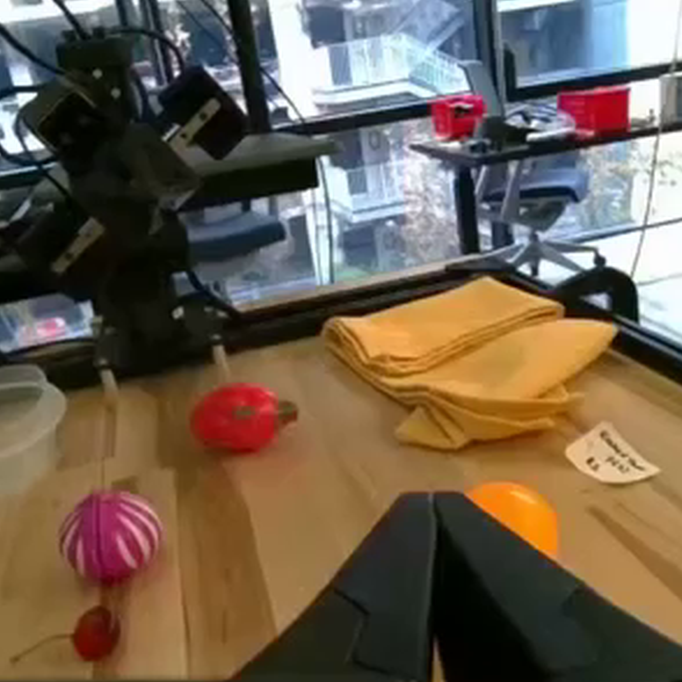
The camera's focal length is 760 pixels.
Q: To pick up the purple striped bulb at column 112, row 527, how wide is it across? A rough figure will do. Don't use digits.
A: two inches
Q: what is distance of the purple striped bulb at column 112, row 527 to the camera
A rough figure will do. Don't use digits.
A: sixteen inches
